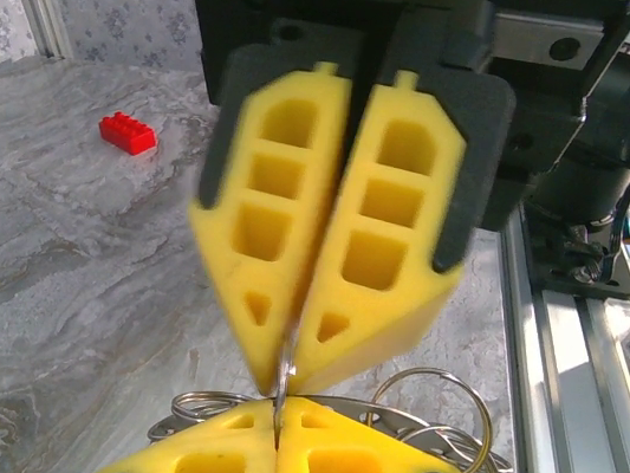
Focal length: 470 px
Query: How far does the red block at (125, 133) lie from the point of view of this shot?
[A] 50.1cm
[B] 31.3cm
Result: A
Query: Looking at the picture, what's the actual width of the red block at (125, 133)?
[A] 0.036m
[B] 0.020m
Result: A
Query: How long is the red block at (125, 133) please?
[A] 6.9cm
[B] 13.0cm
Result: A
